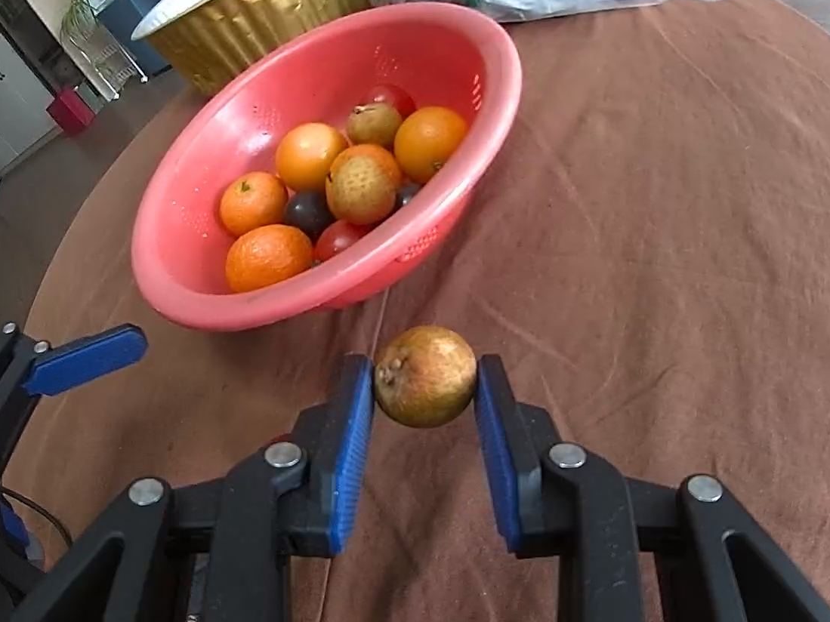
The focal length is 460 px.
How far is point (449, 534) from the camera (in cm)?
13.0
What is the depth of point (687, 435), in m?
0.122
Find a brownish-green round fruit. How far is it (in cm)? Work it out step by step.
Location: (426, 387)
Opposite edges: (425, 325), (425, 428)
Apparent span = 428 − 325 = 103 px
Real span ≈ 2.6 cm
Depth = focal length × real span ÷ apparent span = 460 × 2.6 ÷ 103 = 11.6 cm
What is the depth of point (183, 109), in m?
0.418
